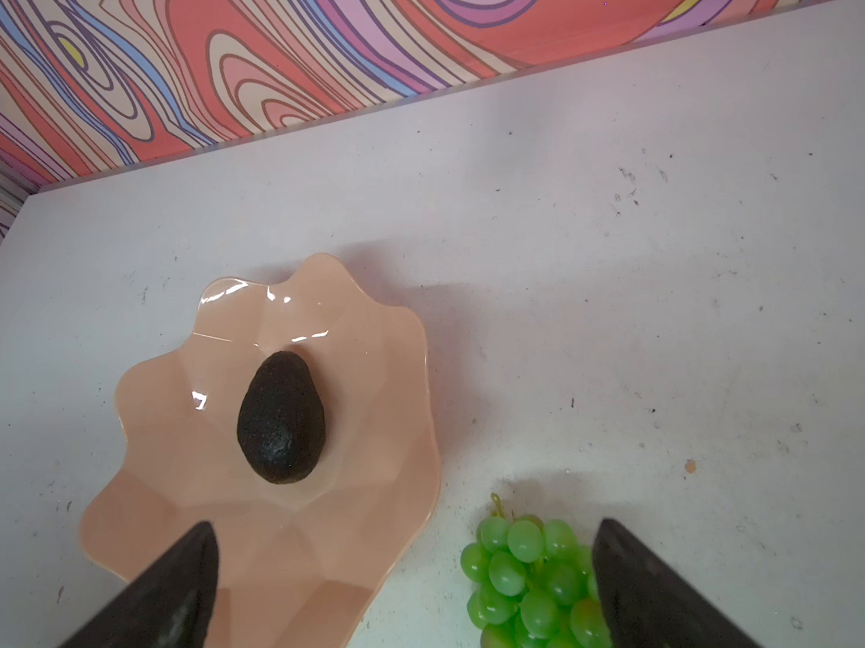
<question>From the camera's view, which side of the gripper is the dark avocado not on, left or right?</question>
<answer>Right</answer>
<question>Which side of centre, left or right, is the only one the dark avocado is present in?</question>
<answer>Left</answer>
